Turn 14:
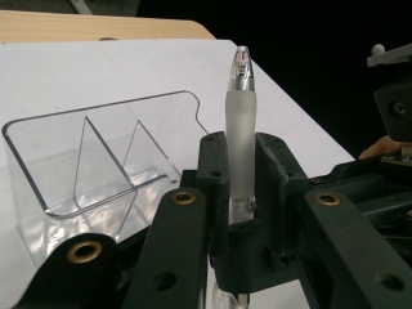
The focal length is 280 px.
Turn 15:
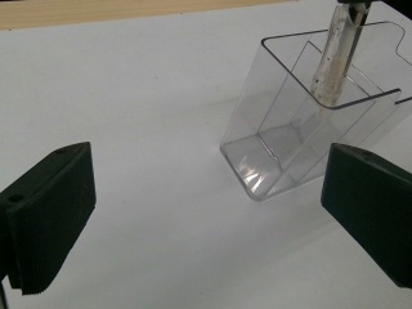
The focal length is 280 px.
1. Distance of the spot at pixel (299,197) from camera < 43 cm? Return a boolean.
True
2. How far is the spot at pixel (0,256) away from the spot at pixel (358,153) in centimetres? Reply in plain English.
distance from the spot at pixel (0,256) to the spot at pixel (358,153) is roughly 10 cm
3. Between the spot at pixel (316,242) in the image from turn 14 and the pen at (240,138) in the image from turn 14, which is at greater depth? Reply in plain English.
When the spot at pixel (316,242) in the image from turn 14 and the pen at (240,138) in the image from turn 14 are compared by camera distance, the farther is the pen at (240,138) in the image from turn 14.
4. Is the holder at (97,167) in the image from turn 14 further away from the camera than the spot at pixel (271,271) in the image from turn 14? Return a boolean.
True
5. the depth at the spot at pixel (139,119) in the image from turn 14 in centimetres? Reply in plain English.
The range from the camera to the spot at pixel (139,119) in the image from turn 14 is 21 cm.
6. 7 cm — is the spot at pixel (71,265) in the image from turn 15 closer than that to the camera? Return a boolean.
False
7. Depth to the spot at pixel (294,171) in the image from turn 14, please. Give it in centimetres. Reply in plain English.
The spot at pixel (294,171) in the image from turn 14 sits 8 cm from the camera.
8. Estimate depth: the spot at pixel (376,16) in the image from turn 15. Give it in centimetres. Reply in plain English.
The depth of the spot at pixel (376,16) in the image from turn 15 is 47 cm.
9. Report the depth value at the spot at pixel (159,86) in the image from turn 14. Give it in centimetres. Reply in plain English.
Looking through the camera, the spot at pixel (159,86) in the image from turn 14 is about 38 cm away.
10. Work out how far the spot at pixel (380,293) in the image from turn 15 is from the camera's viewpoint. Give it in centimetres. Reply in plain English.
From where the picture was taken, the spot at pixel (380,293) in the image from turn 15 is about 20 cm away.
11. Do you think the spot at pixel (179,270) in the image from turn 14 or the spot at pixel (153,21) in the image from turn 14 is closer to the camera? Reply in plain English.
The spot at pixel (179,270) in the image from turn 14 and the spot at pixel (153,21) in the image from turn 14 differ in depth, and the closer of them is the spot at pixel (179,270) in the image from turn 14.
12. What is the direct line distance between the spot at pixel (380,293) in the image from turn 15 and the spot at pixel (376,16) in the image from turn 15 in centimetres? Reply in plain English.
Straight-line distance, the spot at pixel (380,293) in the image from turn 15 to the spot at pixel (376,16) in the image from turn 15: 46 cm.
